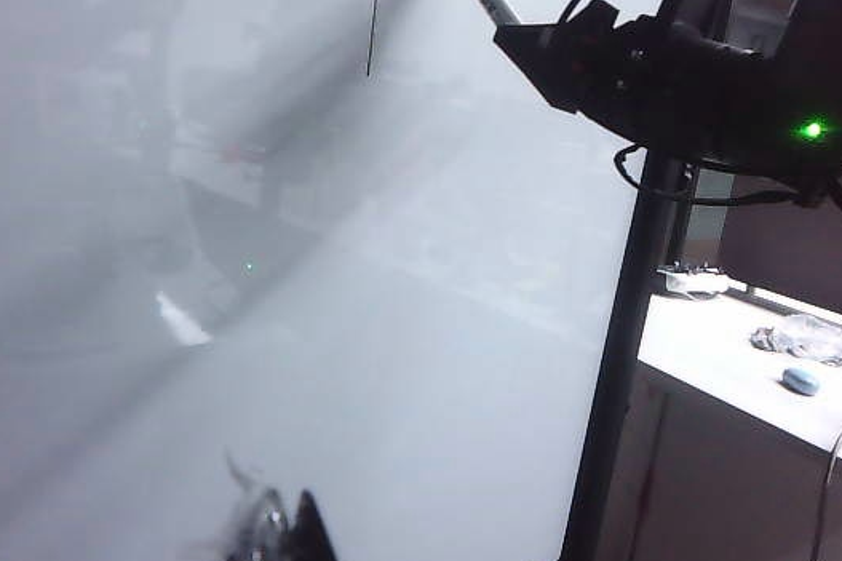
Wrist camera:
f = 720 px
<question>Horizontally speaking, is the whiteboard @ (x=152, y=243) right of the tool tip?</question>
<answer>No</answer>
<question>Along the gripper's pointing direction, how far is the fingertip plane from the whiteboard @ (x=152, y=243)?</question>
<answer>309 mm ahead.</answer>
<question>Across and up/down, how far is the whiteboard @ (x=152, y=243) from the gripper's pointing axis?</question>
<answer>Move 115 mm to the left and 139 mm down.</answer>
